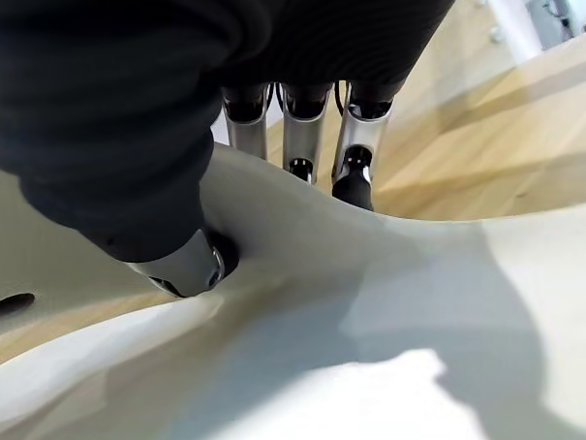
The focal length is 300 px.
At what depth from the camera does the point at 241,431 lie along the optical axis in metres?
0.086

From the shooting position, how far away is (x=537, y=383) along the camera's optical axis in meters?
0.076

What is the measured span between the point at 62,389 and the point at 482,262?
18.7cm

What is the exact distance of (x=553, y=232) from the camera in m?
0.111

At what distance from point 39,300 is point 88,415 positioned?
0.054 metres

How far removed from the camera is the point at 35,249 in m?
0.084

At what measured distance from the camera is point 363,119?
12.1 cm

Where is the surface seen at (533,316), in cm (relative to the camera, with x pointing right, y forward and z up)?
(6.9, 8.9, -2.8)

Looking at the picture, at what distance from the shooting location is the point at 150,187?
62mm

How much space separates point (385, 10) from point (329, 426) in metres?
0.097

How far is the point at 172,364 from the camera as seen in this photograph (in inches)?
4.89

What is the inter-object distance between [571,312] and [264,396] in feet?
0.299

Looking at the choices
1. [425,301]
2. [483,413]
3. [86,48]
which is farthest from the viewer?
[425,301]

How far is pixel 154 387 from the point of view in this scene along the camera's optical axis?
11.7 centimetres

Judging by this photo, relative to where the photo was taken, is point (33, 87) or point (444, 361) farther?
point (444, 361)

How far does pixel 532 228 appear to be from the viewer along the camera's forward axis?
11.4cm

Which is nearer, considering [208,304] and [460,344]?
[460,344]

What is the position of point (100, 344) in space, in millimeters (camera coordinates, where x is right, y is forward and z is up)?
(-102, 156, -66)

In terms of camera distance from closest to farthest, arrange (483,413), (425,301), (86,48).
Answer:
(86,48) < (483,413) < (425,301)

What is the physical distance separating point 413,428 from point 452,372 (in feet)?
0.062

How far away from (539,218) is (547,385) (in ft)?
0.214

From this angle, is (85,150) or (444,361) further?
(444,361)

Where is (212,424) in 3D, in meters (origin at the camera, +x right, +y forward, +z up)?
(-0.024, 0.090, -0.062)
